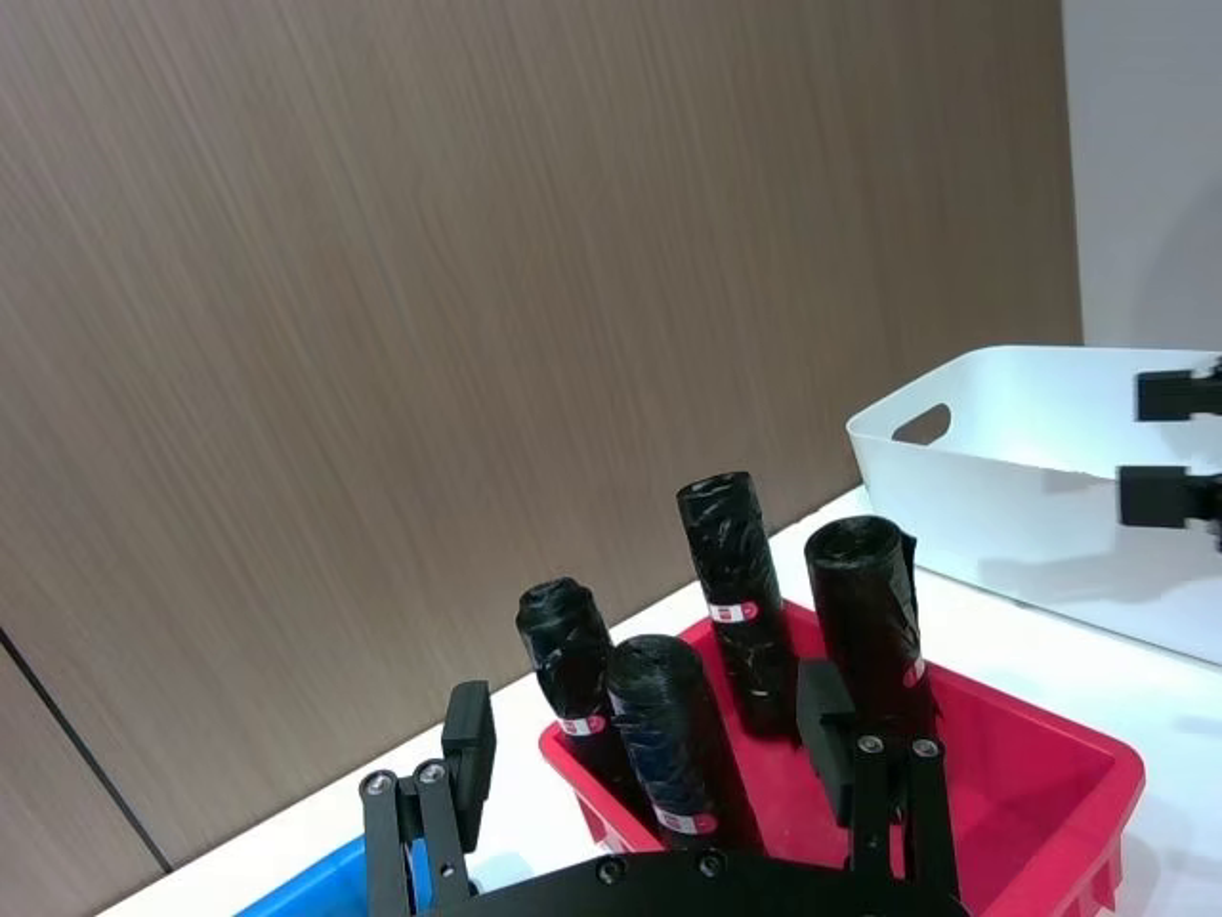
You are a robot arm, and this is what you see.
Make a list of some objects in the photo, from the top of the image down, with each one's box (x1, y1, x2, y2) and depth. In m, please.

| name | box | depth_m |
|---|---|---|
| white plastic bin | [848, 346, 1222, 663] | 0.462 |
| black plastic roll | [676, 472, 796, 737] | 0.425 |
| black plastic roll | [806, 516, 936, 737] | 0.327 |
| black plastic roll | [516, 577, 651, 821] | 0.373 |
| red plastic basket | [540, 604, 1144, 917] | 0.343 |
| black plastic roll | [609, 636, 762, 850] | 0.292 |

